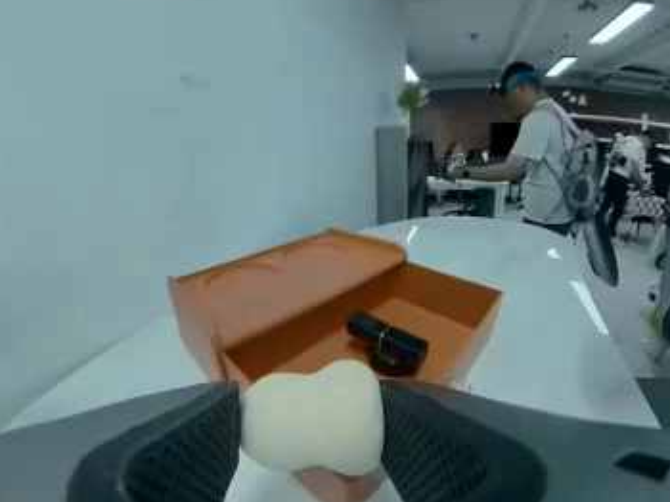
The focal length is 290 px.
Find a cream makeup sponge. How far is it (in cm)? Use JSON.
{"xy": [314, 420], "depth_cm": 8.8}
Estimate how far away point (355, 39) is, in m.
0.926
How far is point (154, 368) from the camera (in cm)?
26.8
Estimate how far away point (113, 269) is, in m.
0.304
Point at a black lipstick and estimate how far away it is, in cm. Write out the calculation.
Pixel: (387, 334)
Endpoints: (348, 332), (422, 365)
Size in pixels = √((422 − 348)² + (365 − 332)²) = 81 px
Physical size ≈ 7.1 cm
Distance = focal length × physical size ÷ size in pixels = 290 × 7.1 ÷ 81 = 25.4 cm
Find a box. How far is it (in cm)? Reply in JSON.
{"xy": [334, 311], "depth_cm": 28.4}
